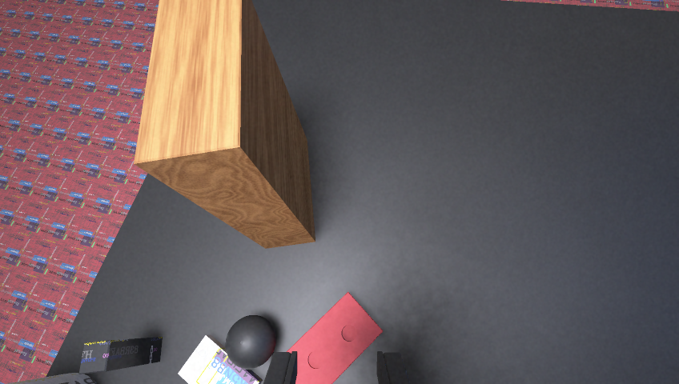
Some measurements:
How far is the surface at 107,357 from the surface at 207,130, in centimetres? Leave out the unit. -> 21.0
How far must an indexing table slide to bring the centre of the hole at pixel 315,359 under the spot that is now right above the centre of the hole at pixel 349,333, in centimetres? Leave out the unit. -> 3.6
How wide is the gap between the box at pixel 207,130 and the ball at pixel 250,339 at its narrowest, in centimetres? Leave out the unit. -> 6.4
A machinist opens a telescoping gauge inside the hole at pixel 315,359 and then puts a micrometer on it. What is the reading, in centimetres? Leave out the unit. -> 1.4
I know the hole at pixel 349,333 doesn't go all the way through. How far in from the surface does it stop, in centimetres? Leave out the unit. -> 0.5
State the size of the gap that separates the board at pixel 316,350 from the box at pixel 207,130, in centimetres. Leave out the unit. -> 5.9
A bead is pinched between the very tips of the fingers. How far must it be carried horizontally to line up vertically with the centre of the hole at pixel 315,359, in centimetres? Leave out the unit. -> 3.8
